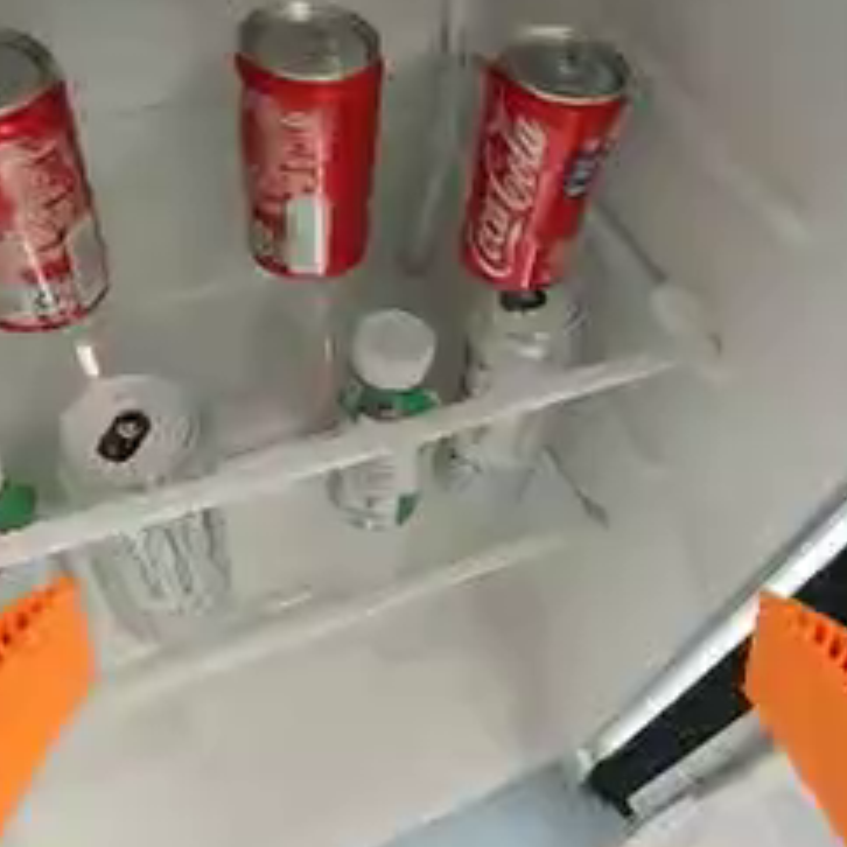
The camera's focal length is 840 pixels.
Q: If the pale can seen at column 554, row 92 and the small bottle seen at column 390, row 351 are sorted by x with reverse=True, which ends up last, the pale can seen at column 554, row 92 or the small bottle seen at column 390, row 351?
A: the small bottle
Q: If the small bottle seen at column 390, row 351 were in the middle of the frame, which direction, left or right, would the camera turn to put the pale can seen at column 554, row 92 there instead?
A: right
